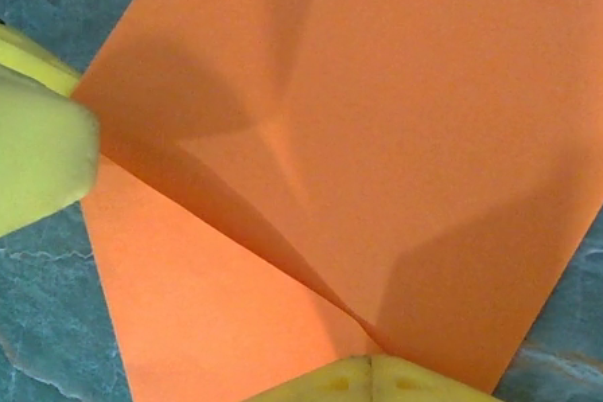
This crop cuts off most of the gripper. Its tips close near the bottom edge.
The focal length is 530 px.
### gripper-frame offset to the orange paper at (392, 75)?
right 0.003 m, up 0.049 m, forward 0.026 m

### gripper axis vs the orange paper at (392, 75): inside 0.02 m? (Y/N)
N

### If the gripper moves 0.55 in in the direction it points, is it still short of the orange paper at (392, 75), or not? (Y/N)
Y

